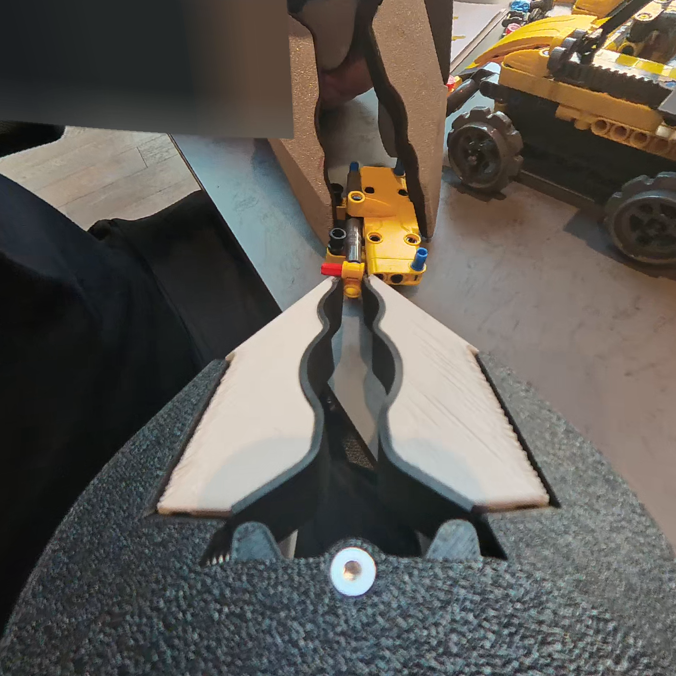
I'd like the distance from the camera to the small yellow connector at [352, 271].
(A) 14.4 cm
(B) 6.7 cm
A
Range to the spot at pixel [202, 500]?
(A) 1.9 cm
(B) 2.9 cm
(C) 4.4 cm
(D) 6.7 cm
D
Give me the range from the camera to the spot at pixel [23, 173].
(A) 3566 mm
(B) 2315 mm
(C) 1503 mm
C
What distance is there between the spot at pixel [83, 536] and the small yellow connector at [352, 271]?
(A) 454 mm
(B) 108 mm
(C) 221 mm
B
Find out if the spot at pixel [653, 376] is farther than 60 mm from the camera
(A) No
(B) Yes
B
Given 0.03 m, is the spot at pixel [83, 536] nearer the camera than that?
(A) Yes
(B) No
B
